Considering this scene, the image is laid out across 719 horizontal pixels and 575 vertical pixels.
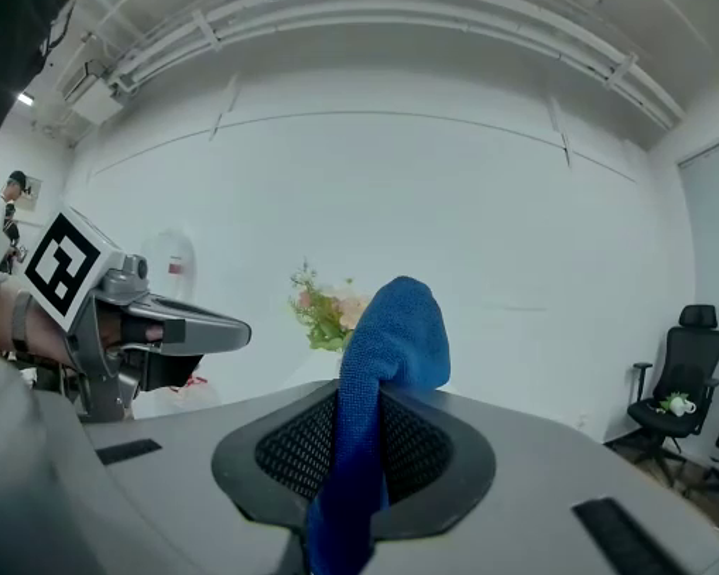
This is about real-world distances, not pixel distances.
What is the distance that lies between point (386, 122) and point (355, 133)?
0.686 ft

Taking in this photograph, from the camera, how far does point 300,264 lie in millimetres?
1118

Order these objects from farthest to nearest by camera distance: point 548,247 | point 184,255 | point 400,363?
point 184,255 > point 548,247 > point 400,363

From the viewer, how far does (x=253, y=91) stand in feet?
4.054

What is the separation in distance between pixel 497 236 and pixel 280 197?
124.4 centimetres

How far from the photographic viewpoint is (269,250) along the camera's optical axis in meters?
1.147

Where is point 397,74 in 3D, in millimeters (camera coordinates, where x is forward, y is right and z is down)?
(1092, 267, -1519)

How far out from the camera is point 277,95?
1201mm

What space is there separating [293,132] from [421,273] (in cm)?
121.4

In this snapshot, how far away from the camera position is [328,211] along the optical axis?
1.107 metres

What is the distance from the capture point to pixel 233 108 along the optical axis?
124.7cm

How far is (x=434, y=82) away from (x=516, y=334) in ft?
5.581

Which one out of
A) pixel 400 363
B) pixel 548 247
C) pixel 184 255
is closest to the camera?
pixel 400 363

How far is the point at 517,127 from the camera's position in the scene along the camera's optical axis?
98.3 cm

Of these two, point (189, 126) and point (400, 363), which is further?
point (189, 126)

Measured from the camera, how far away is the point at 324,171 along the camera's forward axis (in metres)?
1.121

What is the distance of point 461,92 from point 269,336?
200.3cm

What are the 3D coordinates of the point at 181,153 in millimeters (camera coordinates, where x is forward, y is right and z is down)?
(1282, -1508, -1091)

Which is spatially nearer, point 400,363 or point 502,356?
point 400,363

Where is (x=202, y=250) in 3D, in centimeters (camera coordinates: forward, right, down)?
(121.5, -103.4, -22.6)

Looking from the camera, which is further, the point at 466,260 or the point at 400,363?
the point at 466,260

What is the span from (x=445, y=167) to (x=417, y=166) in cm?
16.2

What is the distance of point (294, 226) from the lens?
113.0cm
